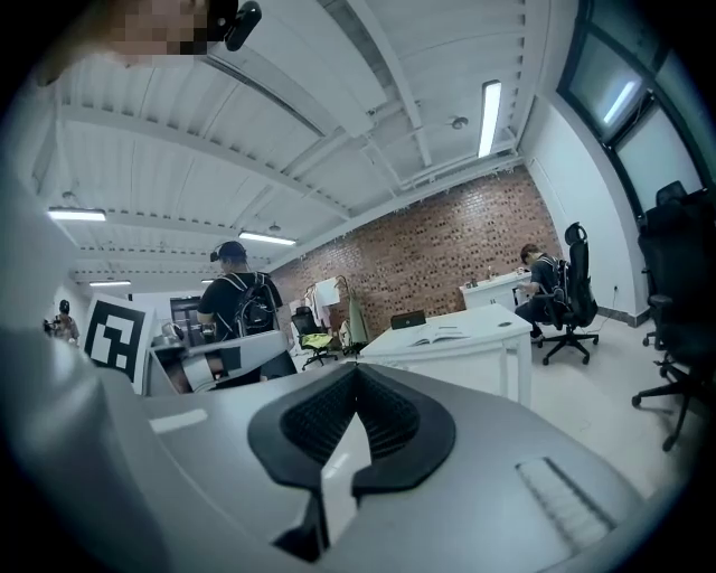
[request] Estimate the distance between the camera and pixel [416, 283]. Measure in meters. No need to be exact.
[reply] 2.8 meters
[request] the depth at pixel [446, 245] in meters? No need to be exact.
[reply] 2.5 meters
[request] In this picture, how far from the camera is the table at [477, 340] in meters? No need to be exact.
[reply] 0.6 meters
[request] For the book at [439, 334] and pixel [370, 318], which is farther from the camera?
[reply] Pixel [370, 318]
